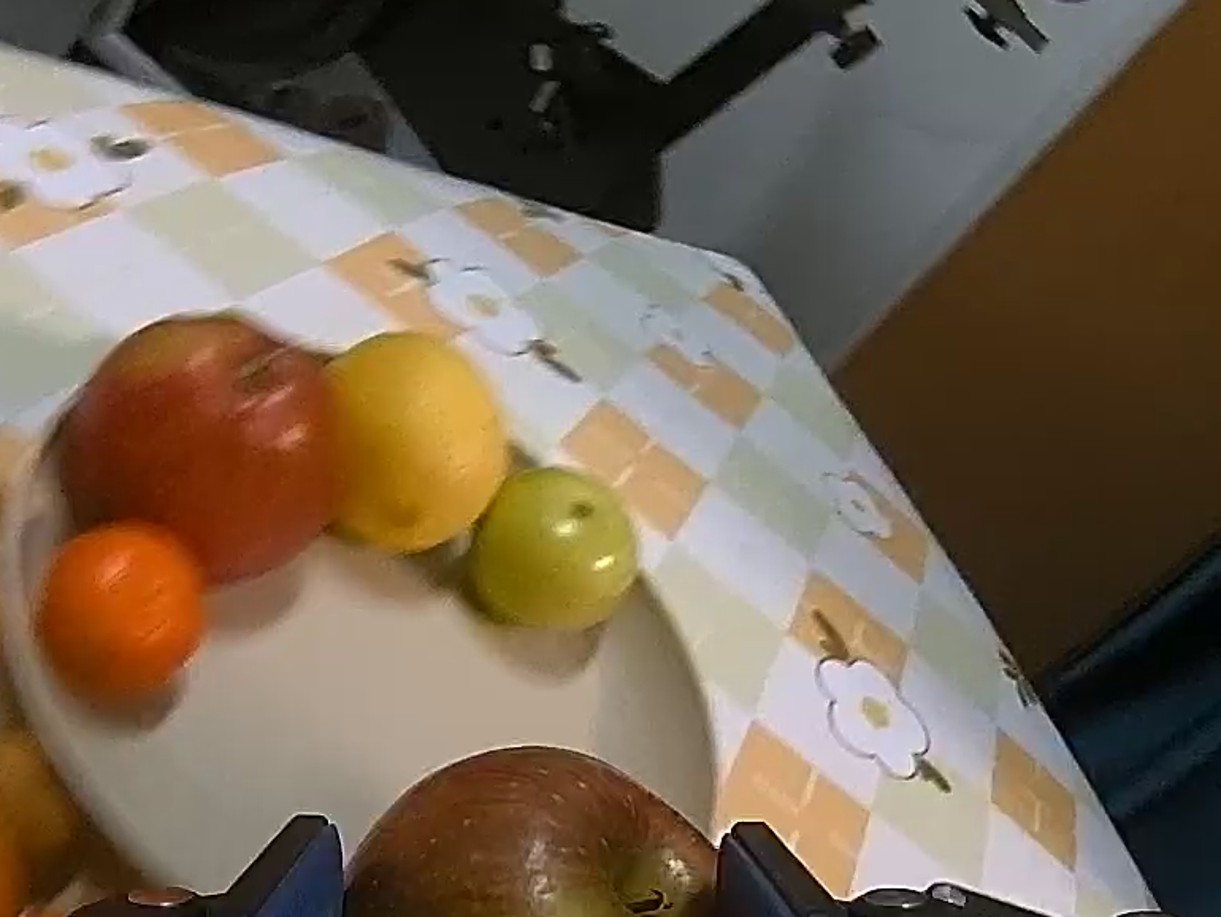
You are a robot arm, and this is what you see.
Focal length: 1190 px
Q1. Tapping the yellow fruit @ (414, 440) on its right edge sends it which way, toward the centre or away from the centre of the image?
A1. Away from the centre.

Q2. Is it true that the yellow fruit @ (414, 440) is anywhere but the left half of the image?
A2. No.

